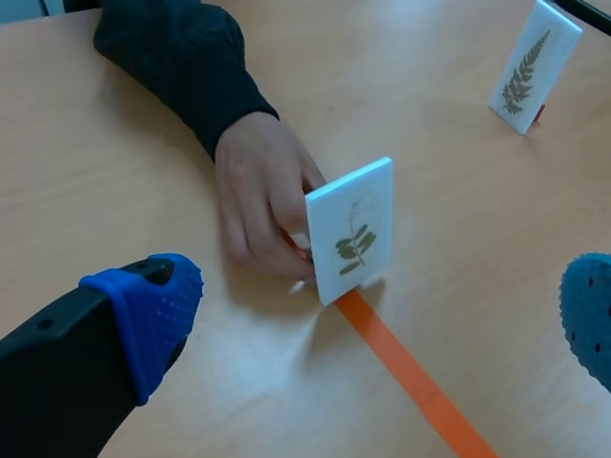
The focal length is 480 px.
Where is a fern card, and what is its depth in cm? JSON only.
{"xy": [533, 66], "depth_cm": 43.6}
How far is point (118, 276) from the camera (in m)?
0.089
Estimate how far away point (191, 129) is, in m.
0.391
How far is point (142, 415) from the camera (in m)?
0.271
